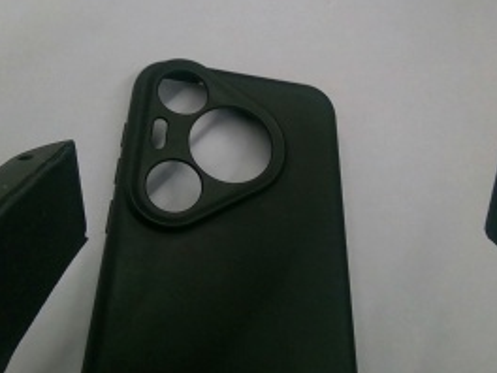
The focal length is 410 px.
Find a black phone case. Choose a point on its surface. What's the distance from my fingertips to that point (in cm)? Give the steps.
Where the fingertips would meet: pixel (277, 156), depth: about 11.2 cm
Black phone case: pixel (223, 302), depth: about 11.8 cm
Ahead = object depth - fingertip depth = 11.8 - 11.2 = 0.6 cm
Right of the fingertips: about -1.5 cm
Down from the fingertips: about 4.2 cm
Straight-line distance = sqrt(ahead^2 + right^2 + down^2) = sqrt(0.6^2 + (-1.5)^2 + 4.2^2) = 4.5 cm
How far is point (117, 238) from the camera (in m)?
0.121
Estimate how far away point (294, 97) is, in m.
0.158
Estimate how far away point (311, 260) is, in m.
0.130
